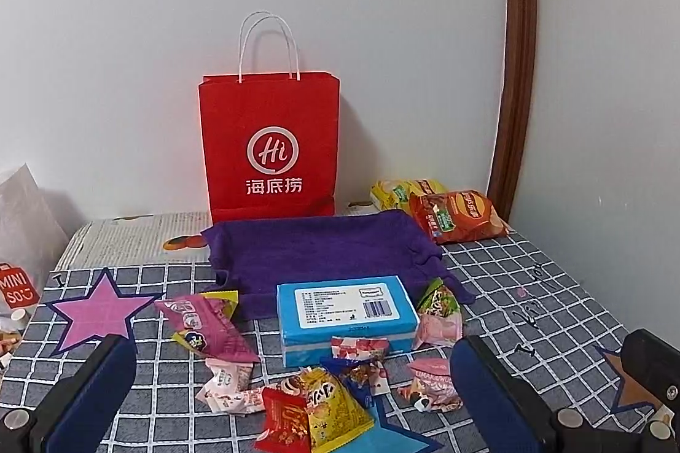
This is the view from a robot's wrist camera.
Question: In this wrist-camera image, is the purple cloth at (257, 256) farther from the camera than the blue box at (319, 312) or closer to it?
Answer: farther

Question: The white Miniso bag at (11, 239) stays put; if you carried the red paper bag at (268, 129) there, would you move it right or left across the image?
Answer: left

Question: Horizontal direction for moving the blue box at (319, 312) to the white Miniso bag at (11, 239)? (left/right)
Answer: left

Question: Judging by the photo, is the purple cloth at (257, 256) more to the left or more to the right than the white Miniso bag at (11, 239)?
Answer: right

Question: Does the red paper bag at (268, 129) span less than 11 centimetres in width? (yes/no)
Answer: no

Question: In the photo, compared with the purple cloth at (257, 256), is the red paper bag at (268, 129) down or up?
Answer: up

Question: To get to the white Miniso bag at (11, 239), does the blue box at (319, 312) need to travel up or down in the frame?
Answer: up

